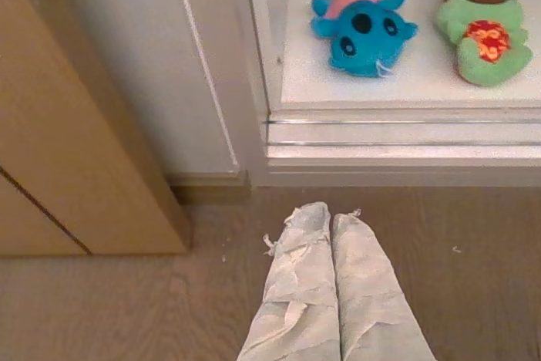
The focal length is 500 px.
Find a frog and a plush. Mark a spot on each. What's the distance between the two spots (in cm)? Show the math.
Frog: pixel (481, 12), depth ≈ 77.5 cm
Plush: pixel (367, 32), depth ≈ 78.7 cm
Gap across the image ≈ 17.8 cm
Depth gap = 78.7 - 77.5 = 1.2 cm
Distance = √(gap across the image² + depth gap²) = √(17.8² + 1.2²) = 17.8 cm
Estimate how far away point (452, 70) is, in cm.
83.1
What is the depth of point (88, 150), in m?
0.54
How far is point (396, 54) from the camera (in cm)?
79.9
